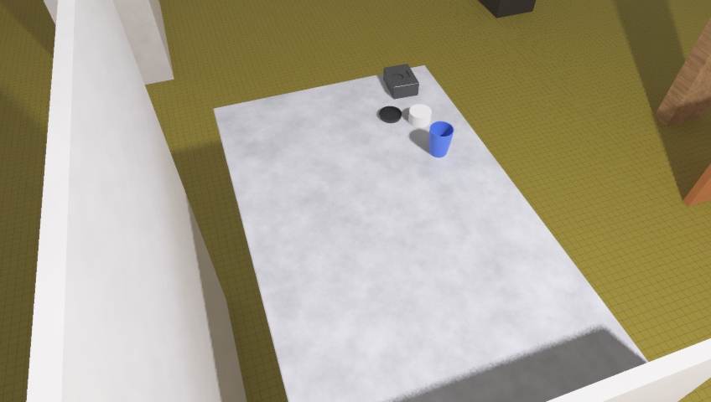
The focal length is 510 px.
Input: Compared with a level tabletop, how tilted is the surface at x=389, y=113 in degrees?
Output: about 2°
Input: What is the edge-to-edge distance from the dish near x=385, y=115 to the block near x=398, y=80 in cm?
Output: about 3.8 centimeters
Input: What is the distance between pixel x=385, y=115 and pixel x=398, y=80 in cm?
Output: about 9.9 centimeters
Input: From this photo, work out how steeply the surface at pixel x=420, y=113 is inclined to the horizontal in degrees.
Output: about 1°
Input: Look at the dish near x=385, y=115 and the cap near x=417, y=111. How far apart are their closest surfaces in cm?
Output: about 1.6 centimeters
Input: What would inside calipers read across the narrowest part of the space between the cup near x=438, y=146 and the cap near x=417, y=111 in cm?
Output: about 6.0 centimeters
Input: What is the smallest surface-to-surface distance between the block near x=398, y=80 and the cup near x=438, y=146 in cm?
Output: about 17.4 centimeters
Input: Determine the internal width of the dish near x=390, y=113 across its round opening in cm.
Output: about 4.9 centimeters
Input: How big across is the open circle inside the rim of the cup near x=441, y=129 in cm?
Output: about 4.6 centimeters
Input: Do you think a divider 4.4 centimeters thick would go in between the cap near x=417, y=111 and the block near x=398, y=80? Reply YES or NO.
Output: YES
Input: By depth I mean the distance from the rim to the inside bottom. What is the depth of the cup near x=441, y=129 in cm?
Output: about 6.1 centimeters
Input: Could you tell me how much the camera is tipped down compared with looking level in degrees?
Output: about 49°
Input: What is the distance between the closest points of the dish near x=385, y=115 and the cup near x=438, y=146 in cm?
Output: about 10.5 centimeters
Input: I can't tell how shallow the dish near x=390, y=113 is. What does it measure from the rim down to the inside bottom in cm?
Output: about 0.7 centimeters
